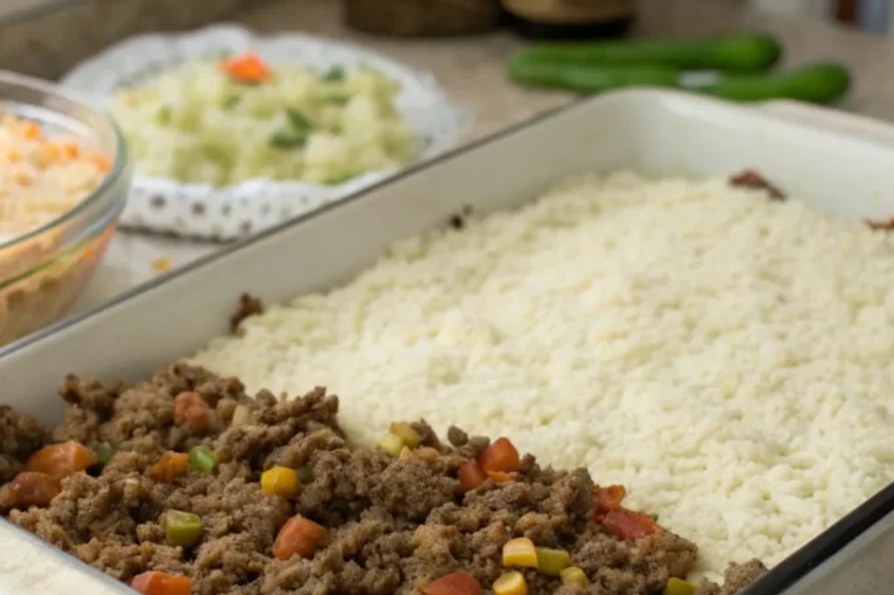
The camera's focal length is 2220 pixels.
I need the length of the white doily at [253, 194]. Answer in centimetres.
19.1 centimeters
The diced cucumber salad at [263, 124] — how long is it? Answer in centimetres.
14.1 centimeters
